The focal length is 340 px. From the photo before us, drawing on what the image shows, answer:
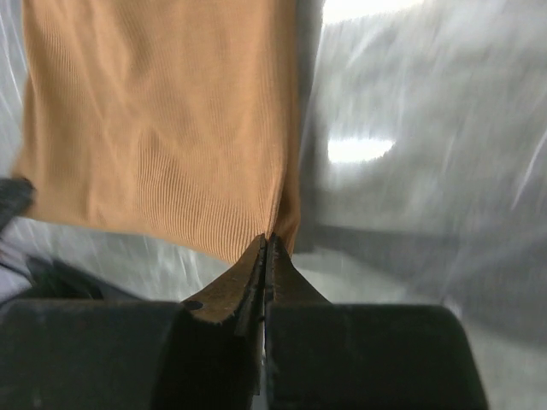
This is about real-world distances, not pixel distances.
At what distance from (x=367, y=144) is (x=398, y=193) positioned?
0.071 feet

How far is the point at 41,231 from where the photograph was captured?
0.404 meters

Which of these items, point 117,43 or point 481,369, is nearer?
point 481,369

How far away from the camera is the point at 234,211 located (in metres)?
0.162

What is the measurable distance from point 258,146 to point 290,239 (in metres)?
0.044

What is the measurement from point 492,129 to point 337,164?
55 mm

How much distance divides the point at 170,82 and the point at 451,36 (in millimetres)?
123

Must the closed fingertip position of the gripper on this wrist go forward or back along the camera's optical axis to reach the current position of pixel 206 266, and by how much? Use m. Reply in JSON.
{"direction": "forward", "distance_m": 0.071}

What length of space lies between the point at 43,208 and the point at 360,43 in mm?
204

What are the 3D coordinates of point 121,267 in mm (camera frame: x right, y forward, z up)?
(-144, 303, -58)

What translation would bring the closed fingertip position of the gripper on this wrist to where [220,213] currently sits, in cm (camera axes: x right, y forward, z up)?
(-2.5, 1.7, 1.4)

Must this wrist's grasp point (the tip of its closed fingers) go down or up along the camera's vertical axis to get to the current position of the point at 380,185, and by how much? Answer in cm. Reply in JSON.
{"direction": "up", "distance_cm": 2.5}

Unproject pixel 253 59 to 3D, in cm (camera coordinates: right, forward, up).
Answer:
(-1.0, 12.9, 5.6)

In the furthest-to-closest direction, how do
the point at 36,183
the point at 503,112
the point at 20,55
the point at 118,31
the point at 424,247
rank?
the point at 20,55 → the point at 36,183 → the point at 118,31 → the point at 424,247 → the point at 503,112

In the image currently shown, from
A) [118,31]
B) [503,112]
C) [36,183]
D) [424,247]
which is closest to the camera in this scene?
[503,112]

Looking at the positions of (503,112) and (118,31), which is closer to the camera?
(503,112)

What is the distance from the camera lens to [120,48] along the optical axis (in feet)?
0.556

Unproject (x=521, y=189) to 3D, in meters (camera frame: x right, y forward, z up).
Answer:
(0.074, 0.102, 0.004)

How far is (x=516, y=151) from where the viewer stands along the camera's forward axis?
9.9cm

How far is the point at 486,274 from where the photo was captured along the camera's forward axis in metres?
0.118

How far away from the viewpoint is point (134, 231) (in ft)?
0.698

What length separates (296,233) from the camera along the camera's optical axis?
156 millimetres

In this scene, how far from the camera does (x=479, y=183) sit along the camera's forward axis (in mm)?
108

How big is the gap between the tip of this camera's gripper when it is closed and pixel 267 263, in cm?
3.9

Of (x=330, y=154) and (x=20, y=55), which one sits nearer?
(x=330, y=154)

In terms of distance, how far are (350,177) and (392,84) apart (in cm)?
3.8

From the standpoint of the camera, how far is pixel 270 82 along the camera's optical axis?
5.00 inches
